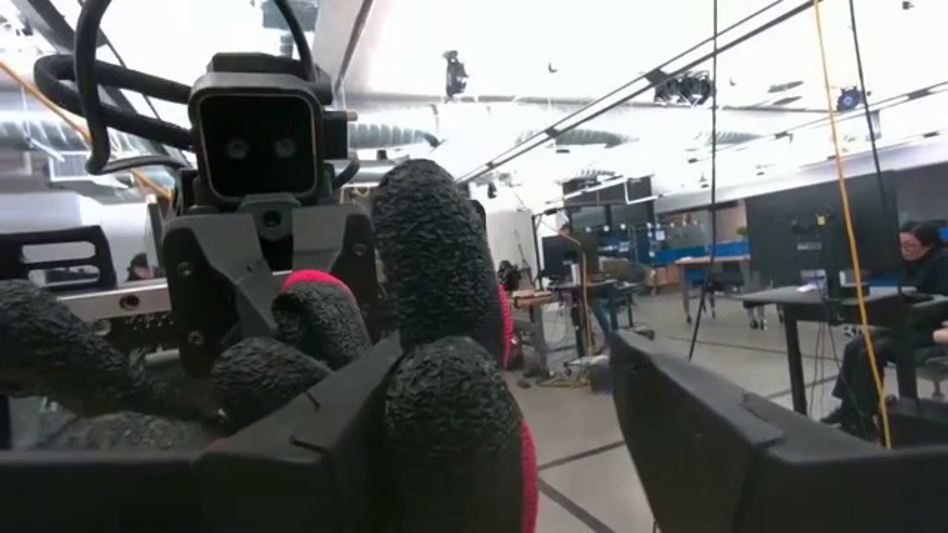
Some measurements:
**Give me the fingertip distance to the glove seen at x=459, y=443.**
0.04 m

